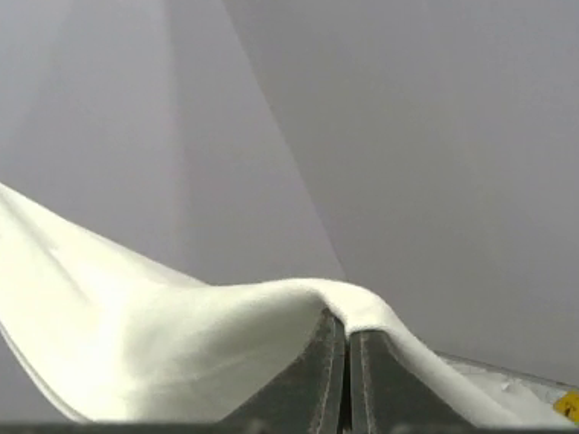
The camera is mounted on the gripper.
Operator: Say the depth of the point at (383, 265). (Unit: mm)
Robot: 1118
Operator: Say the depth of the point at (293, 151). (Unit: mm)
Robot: 1127
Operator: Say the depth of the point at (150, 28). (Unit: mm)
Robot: 951
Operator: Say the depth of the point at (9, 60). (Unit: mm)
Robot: 840
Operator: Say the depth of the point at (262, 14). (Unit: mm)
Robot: 986
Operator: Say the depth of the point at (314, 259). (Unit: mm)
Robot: 1175
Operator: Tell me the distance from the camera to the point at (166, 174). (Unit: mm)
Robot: 982
